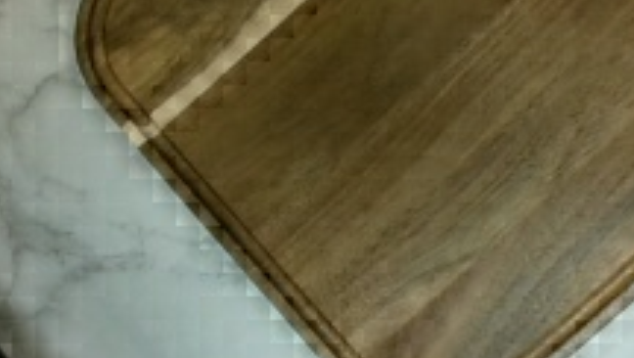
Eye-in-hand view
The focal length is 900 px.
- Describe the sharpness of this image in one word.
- Blurry
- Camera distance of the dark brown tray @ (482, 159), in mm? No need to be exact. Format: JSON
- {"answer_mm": 446}
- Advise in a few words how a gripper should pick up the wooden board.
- Grip it firmly by the edge.
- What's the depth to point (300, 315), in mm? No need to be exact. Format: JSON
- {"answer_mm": 457}
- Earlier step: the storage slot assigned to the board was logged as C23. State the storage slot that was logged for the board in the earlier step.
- The board's storage slot was logged as C23.
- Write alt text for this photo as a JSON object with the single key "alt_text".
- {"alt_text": "A brown wooden board with a pale stripe and a grooved border on a white marbled surface."}
